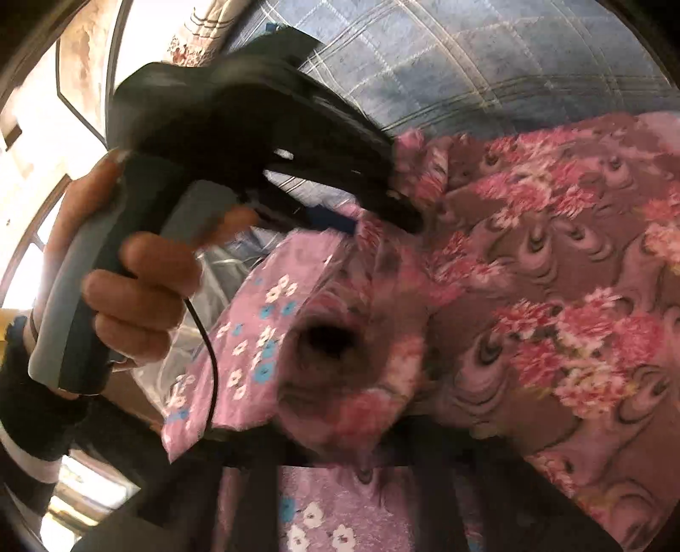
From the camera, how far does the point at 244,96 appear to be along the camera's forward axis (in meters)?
0.07

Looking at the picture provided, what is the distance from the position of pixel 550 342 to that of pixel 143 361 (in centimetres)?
15.3

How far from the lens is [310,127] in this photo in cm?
8.4

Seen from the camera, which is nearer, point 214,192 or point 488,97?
point 214,192

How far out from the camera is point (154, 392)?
42.1 centimetres

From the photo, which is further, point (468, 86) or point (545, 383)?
point (468, 86)

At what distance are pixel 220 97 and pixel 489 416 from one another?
0.485 ft

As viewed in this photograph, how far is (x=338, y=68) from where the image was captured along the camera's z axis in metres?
0.23

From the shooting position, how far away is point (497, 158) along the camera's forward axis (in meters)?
0.15

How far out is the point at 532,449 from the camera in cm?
5.9

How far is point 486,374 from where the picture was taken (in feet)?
0.28

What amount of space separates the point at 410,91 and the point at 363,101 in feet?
0.20

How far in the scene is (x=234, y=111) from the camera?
7.0cm

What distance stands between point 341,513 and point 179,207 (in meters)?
0.16

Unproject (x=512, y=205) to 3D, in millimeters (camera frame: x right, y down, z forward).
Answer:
(96, -48, 121)

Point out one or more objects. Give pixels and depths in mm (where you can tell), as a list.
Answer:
- bright window [26, 238]
- pillow [538, 276]: 91 mm

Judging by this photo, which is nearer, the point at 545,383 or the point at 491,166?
the point at 545,383

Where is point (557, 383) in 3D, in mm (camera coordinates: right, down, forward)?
(77, 33, 66)
